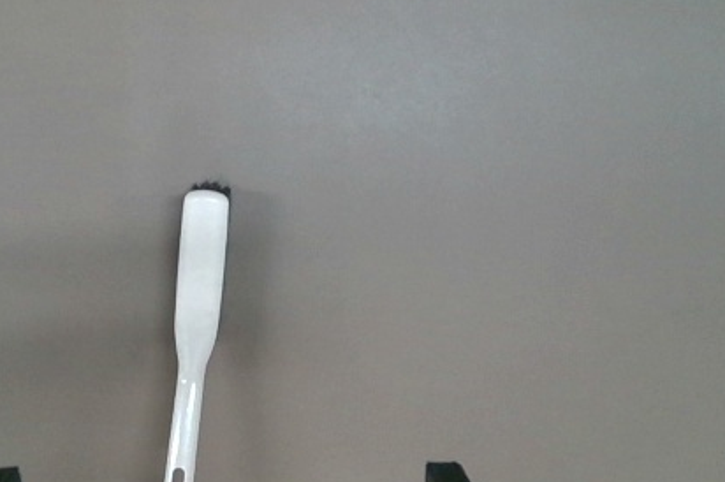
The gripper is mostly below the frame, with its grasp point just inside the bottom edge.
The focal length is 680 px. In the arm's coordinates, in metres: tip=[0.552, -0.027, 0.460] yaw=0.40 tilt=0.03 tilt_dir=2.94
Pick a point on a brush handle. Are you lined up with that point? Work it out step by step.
Brush handle: pixel (189, 391)
Where the gripper would land: (265, 242)
Gap right in the picture: about -0.067 m
Gap up in the picture: about -0.126 m
Picture right, in the arm's axes = (cos(yaw), sin(yaw)) = (cos(0.40), sin(0.40)) = (0.921, 0.389)
Picture up, in the arm's axes = (-sin(yaw), cos(yaw)) = (-0.389, 0.921)
Move = gap right * picture right + gap up * picture up = -0.067 * (0.921, 0.389) + (-0.126) * (-0.389, 0.921) = (-0.013, -0.142) m
Target = tip + move = (0.552, -0.027) + (-0.013, -0.142) = (0.539, -0.169) m
Length of the move = sqrt((-0.013)^2 + (-0.142)^2) = 0.143 m
Lined up (within 0.02 m)? 0.143 >= 0.02, so no
